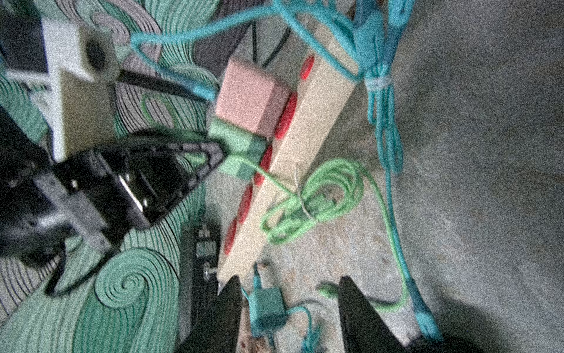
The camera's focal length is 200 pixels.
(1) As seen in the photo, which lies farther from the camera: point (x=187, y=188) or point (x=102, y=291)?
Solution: point (x=102, y=291)
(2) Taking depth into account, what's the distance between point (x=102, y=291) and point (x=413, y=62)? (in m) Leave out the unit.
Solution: 0.763
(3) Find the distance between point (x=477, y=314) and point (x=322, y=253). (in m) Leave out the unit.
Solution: 0.122
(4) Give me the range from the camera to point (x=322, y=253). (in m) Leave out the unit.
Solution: 0.215
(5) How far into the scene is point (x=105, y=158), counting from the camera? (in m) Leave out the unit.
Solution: 0.138
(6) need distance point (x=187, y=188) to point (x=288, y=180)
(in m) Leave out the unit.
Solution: 0.085
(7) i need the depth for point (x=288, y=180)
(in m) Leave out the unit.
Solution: 0.162
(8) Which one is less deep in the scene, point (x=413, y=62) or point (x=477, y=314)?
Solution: point (x=477, y=314)
